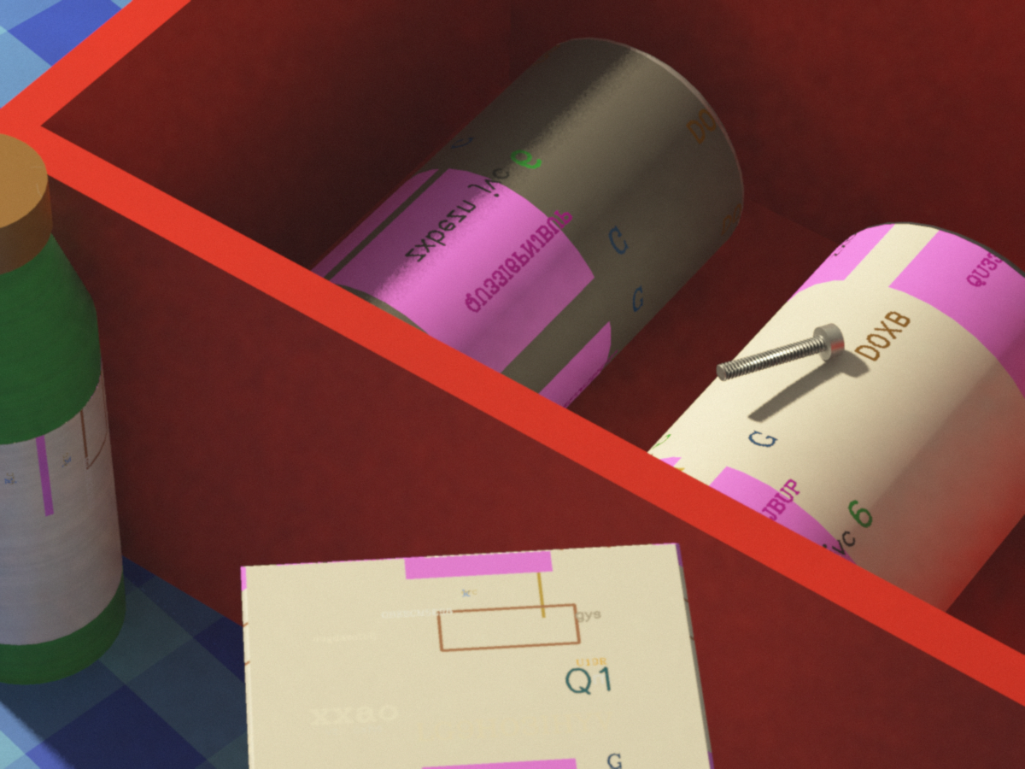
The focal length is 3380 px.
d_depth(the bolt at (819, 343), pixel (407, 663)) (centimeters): 20.5
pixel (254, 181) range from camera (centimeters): 82.8
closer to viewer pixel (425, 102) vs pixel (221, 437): pixel (221, 437)
